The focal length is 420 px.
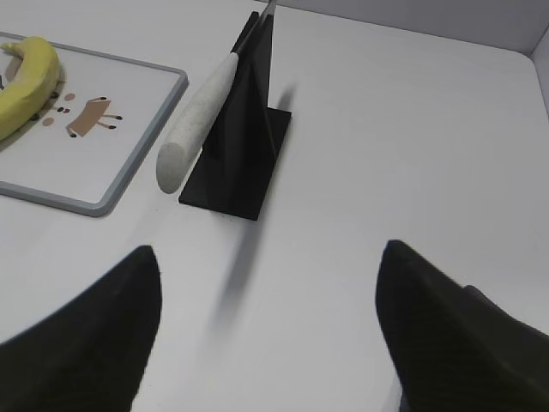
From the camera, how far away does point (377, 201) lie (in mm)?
415

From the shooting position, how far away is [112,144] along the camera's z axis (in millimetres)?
431

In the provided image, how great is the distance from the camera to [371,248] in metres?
0.381

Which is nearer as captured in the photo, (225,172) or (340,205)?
(225,172)

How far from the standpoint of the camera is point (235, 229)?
1.260 ft

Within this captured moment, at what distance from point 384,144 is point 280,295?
216 millimetres

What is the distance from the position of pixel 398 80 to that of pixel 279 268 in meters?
0.314

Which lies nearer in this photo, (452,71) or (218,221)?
(218,221)

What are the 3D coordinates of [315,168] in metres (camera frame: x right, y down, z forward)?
(0.041, -0.022, 0.437)

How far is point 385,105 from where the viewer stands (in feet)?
1.669

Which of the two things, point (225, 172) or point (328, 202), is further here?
point (328, 202)

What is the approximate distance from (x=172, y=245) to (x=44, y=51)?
280mm

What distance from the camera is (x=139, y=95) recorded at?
1.570ft

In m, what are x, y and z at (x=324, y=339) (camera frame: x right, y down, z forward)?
(0.037, 0.116, 0.327)

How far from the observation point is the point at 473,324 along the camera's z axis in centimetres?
7.8

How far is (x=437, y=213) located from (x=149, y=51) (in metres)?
0.399

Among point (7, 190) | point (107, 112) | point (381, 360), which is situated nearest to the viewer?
point (381, 360)

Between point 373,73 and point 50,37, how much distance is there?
41.8 centimetres

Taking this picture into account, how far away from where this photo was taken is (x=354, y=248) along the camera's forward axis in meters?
0.380

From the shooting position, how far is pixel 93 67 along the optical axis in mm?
505

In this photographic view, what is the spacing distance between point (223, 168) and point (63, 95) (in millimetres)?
243

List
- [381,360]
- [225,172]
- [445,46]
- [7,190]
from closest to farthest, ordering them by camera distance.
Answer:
[381,360], [225,172], [7,190], [445,46]

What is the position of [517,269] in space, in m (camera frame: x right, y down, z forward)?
(0.215, 0.071, 0.378)
